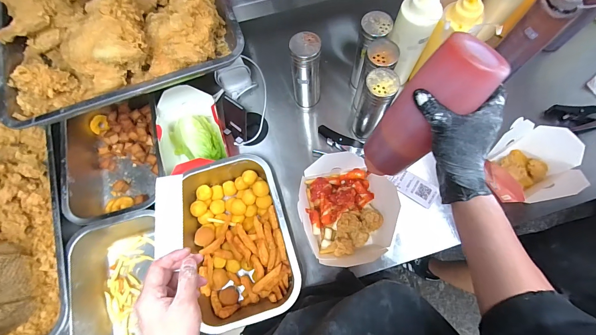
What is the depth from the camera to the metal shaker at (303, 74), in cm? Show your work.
Edge pixels: (305, 31), (305, 108)
Actual span parallel to the image plane ≈ 17.2 cm
Span in pixels = 108 − 31 = 77 px
Focal length ≈ 290 px
Distance from the camera = focal length × actual span / span in pixels = 290 × 17.2 / 77 = 64.8 cm
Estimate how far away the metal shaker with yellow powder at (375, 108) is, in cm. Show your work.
Edge pixels: (391, 70), (354, 135)
Actual span parallel to the image plane ≈ 15.9 cm
Span in pixels = √((391 − 354)² + (135 − 70)²) = 75 px
Distance from the camera = focal length × actual span / span in pixels = 290 × 15.9 / 75 = 61.5 cm
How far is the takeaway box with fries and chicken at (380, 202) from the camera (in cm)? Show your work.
Edge pixels: (347, 151), (347, 267)
Actual span parallel to the image plane ≈ 23.6 cm
Span in pixels = 267 − 151 = 116 px
Distance from the camera = focal length × actual span / span in pixels = 290 × 23.6 / 116 = 59.0 cm
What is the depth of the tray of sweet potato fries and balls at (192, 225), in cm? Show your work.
Edge pixels: (220, 159), (255, 324)
Actual span parallel to the image plane ≈ 34.4 cm
Span in pixels = √((255 − 220)² + (324 − 159)²) = 169 px
Distance from the camera = focal length × actual span / span in pixels = 290 × 34.4 / 169 = 59.0 cm
